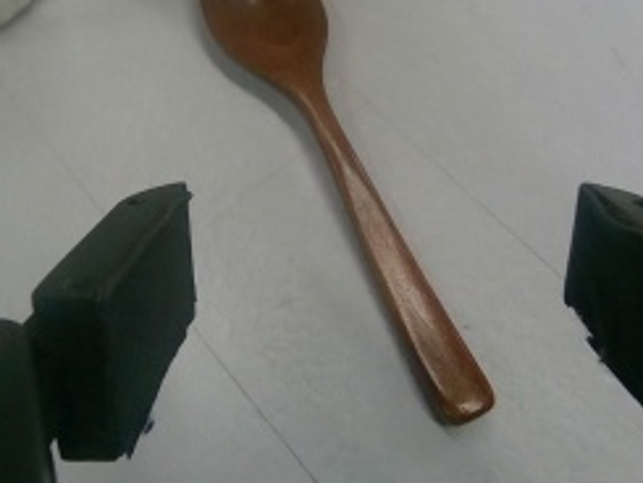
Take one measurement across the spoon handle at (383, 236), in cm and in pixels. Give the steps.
Real size ≈ 11.2 cm
Endpoints: (311, 91), (474, 418)
Apparent size = sqrt((474 - 311)^2 + (418 - 91)^2) = 365 px
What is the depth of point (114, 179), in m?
0.185
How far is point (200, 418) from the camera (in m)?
0.157
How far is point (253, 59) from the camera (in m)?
0.197
